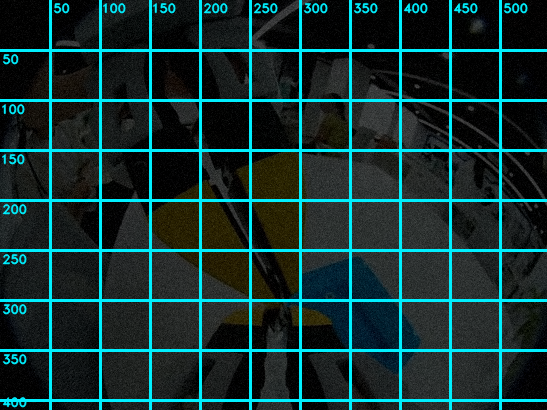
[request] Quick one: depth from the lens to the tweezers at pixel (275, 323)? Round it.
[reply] Approximately 9 cm.
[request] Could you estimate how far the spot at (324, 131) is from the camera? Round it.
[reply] Approximately 162 cm.
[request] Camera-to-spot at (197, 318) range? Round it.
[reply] Approximately 18 cm.
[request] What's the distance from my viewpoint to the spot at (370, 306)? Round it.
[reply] Approximately 21 cm.
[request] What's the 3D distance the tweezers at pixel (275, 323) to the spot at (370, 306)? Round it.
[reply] Approximately 20 cm.
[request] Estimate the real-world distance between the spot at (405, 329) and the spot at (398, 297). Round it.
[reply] Approximately 11 cm.
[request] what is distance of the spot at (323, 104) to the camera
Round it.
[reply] Approximately 154 cm.
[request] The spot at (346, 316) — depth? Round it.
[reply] Approximately 21 cm.
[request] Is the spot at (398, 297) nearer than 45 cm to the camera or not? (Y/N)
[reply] Y.
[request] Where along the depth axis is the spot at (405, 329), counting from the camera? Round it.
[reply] Approximately 16 cm.
